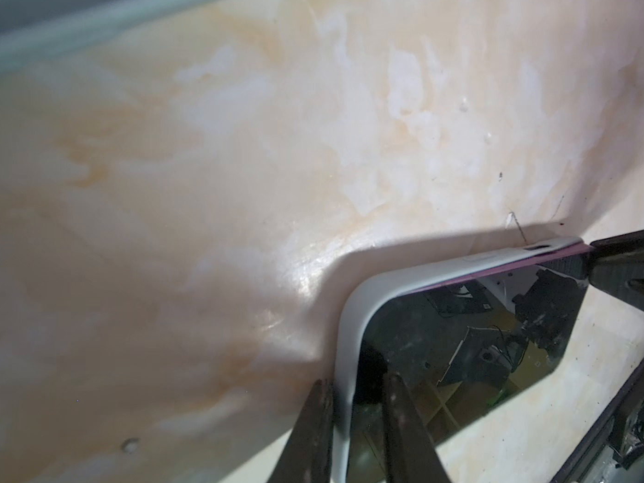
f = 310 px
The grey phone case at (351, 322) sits 3.5 inches from the camera.
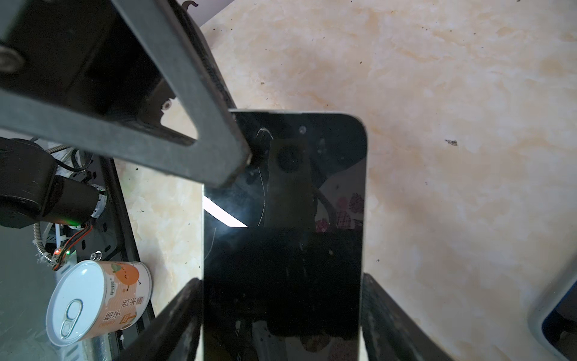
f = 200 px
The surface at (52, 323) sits 8.5 inches from the camera.
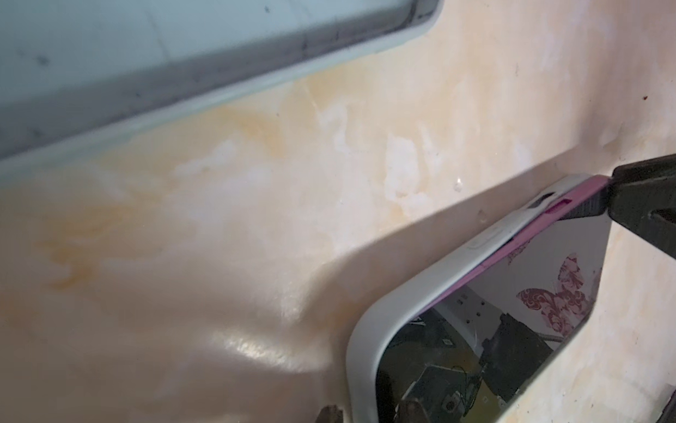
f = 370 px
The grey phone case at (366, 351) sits 3.6 inches from the camera.
